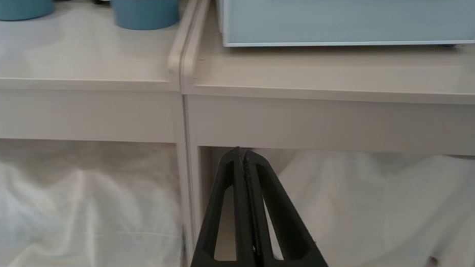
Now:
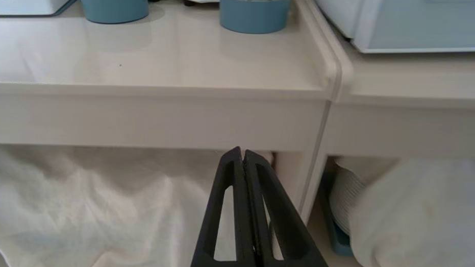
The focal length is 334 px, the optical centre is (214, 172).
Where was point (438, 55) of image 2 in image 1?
[307, 50]
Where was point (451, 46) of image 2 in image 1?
[313, 41]
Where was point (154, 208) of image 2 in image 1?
[69, 200]
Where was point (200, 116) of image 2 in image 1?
[66, 107]
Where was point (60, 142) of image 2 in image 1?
out of view
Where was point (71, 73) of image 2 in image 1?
out of view
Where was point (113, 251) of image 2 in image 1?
[37, 243]
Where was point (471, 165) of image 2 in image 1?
[367, 158]
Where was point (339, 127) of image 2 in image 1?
[199, 119]
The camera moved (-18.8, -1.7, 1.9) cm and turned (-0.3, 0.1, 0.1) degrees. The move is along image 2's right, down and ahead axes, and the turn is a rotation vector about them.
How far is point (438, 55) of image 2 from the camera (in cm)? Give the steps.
Same point in image 1: (307, 50)
Lens distortion: small
Without the rotation = (307, 50) rotated by (0.3, -0.1, -0.1) degrees = (306, 48)
Parallax in x = 306 - 438 = -132 px
Pixels from centre = 306 - 214 = 92 px
Depth = (focal length × move right - pixels from centre × move ahead) / parallax = (334 × (-18.8) - 92 × 1.9) / (-132) = (-6279.2 - 174.8) / (-132) = -6454 / (-132) = 48.9 cm
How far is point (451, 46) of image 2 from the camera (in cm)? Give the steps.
Same point in image 1: (313, 41)
Lens distortion: small
Without the rotation = (313, 41) rotated by (0.3, -0.1, -0.1) degrees = (312, 39)
Parallax in x = 312 - 451 = -139 px
Pixels from centre = 312 - 214 = 98 px
Depth = (focal length × move right - pixels from centre × move ahead) / parallax = (334 × (-18.8) - 98 × 1.9) / (-139) = (-6279.2 - 186.2) / (-139) = -6465.4 / (-139) = 46.5 cm
